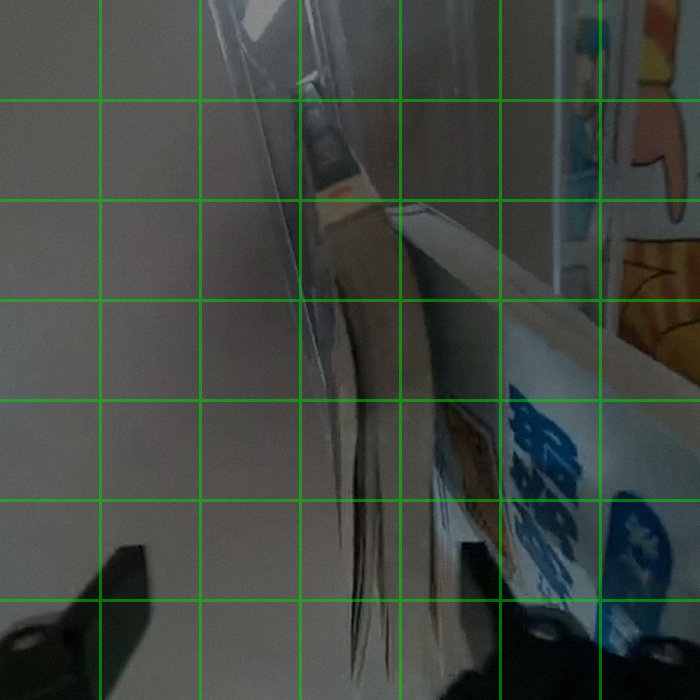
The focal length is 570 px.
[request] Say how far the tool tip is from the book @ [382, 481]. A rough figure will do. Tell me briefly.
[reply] Close to 3 cm.
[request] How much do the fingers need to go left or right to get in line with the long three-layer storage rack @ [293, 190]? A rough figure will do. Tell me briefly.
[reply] Maybe 2 cm left.
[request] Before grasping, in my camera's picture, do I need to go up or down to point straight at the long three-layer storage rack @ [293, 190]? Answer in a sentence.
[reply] Go up to aim at the long three-layer storage rack @ [293, 190].
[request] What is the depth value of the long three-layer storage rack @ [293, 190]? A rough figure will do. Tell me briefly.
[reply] Roughly 31 cm from the viewpoint.
